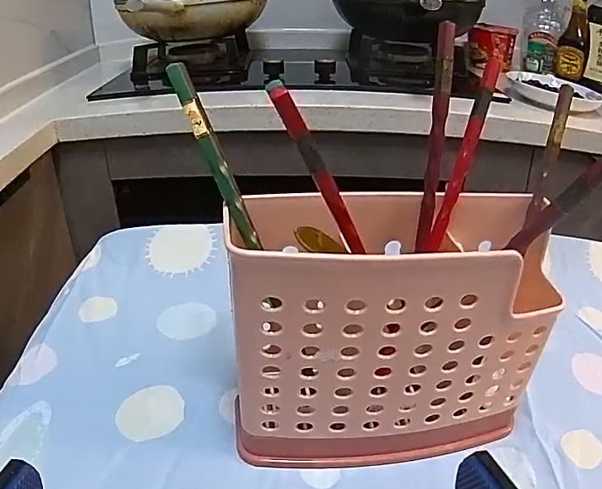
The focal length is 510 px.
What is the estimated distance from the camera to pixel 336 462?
0.283 metres

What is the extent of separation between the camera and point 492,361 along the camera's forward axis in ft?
0.864

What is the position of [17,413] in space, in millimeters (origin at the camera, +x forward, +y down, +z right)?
(300, 114, -196)

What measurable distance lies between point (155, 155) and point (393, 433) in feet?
2.134

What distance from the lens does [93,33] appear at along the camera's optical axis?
122.0 centimetres

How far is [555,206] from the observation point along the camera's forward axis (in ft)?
0.684

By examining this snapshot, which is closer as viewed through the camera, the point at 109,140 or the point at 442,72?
the point at 442,72

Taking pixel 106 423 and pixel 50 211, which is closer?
pixel 106 423

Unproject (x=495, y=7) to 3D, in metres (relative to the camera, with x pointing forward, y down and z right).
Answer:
(1.190, -0.642, 0.527)

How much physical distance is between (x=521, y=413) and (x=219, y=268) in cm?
28.3

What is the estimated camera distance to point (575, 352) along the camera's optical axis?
0.378 meters

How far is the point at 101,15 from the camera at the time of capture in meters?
1.204

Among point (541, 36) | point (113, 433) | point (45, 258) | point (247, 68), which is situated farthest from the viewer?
point (541, 36)

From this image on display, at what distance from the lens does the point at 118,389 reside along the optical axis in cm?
32.8

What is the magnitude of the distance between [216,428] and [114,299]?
0.173 metres

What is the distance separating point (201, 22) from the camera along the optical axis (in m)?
0.890

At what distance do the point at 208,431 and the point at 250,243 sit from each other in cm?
13.2
